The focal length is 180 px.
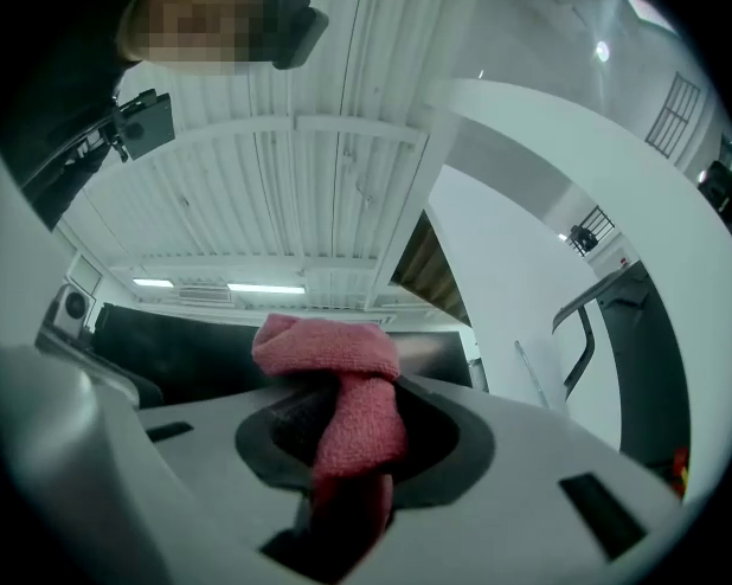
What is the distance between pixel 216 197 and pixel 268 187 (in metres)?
0.665

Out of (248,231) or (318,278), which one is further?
(318,278)

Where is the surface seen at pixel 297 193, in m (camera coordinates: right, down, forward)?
(-0.719, -1.044, 1.673)

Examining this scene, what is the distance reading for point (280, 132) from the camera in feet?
3.663

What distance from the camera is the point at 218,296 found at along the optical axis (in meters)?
2.763

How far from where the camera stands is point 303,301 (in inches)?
140.93

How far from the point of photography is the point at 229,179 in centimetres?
137.1

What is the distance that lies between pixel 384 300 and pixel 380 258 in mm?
1251

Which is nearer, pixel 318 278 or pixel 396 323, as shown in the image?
pixel 318 278

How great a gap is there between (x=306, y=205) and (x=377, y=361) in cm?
209.9

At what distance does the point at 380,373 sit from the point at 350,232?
227.2 centimetres

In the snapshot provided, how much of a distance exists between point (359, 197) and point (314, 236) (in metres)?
0.785

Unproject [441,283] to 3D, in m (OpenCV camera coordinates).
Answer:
(1.107, -0.127, 2.526)

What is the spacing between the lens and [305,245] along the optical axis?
7.603 feet

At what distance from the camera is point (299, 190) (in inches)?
64.52

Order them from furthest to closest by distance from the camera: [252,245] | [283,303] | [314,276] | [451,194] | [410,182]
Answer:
[283,303] → [314,276] → [252,245] → [451,194] → [410,182]

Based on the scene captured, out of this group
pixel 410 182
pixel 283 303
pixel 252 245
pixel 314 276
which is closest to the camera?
pixel 410 182

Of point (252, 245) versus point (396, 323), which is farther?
point (396, 323)

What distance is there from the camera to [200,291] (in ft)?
8.783

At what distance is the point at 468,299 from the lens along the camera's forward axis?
1.079m

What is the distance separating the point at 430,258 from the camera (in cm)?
235.0

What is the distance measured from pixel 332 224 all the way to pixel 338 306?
81.88 inches

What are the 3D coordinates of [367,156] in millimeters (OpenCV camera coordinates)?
(20, -1257, 1417)
